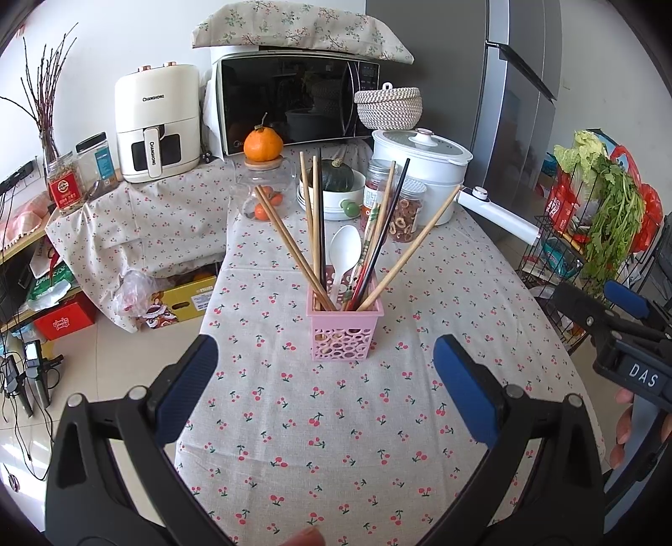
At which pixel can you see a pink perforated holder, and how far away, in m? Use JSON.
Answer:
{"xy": [345, 332], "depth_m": 0.276}

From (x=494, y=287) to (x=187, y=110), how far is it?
785 mm

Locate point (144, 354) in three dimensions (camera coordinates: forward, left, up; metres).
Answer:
(0.598, 0.534, -0.267)

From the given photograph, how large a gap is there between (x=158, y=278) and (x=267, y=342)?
0.46 metres

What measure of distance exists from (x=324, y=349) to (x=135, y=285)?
0.51 m

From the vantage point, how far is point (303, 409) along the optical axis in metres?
0.26

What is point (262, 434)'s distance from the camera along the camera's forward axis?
232 millimetres

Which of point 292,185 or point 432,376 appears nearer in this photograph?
point 432,376

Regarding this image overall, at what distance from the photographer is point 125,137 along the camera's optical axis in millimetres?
426

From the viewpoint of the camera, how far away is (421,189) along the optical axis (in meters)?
0.44

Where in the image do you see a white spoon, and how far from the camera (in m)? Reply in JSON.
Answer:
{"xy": [345, 248], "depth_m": 0.288}

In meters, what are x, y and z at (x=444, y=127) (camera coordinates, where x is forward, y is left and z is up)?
(0.667, -0.377, 0.430)

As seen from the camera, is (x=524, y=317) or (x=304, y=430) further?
(x=524, y=317)

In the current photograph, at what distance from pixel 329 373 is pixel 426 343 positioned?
0.14 meters

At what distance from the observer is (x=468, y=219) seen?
0.60 metres

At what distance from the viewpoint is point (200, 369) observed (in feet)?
0.29

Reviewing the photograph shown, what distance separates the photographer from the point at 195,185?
582 millimetres

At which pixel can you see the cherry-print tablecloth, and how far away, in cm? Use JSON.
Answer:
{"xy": [336, 441], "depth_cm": 23.0}

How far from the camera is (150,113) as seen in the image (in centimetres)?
41.6

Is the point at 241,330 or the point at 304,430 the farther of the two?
the point at 241,330
